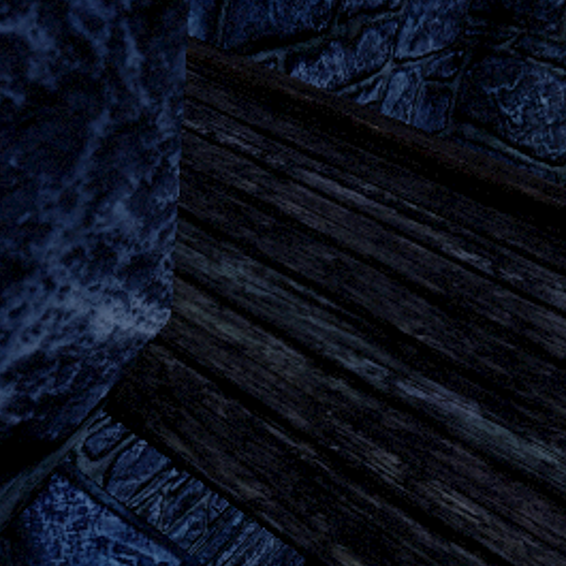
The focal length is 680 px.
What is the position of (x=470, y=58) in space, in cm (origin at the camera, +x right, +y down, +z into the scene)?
(174, -205, 626)

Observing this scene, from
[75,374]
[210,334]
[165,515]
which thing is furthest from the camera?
[165,515]

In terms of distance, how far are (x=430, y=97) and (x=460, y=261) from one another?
185 inches

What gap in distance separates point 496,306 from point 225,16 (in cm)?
235

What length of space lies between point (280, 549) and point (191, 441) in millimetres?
8478

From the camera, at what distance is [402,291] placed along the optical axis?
157 centimetres

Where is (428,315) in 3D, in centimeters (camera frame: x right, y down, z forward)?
(33, 7, 152)

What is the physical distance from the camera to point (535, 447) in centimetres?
123

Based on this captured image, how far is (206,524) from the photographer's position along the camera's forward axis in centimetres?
622

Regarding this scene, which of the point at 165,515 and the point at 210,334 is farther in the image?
the point at 165,515

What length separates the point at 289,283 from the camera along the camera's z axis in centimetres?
153

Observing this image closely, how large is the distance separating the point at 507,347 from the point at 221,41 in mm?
2485

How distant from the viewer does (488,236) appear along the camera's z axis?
1.88 m

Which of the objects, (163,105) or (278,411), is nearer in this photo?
(163,105)

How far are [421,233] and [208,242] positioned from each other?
0.58m

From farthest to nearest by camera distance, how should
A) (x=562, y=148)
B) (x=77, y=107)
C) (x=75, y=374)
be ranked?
(x=562, y=148)
(x=75, y=374)
(x=77, y=107)

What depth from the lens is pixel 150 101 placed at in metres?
0.81

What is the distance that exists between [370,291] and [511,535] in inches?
25.2

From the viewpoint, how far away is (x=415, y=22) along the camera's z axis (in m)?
5.14

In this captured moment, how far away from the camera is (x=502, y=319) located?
1549 mm

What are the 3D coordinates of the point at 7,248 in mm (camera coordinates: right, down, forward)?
(-281, -34, 718)

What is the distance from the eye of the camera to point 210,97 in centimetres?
231

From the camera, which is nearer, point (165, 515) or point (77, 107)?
point (77, 107)
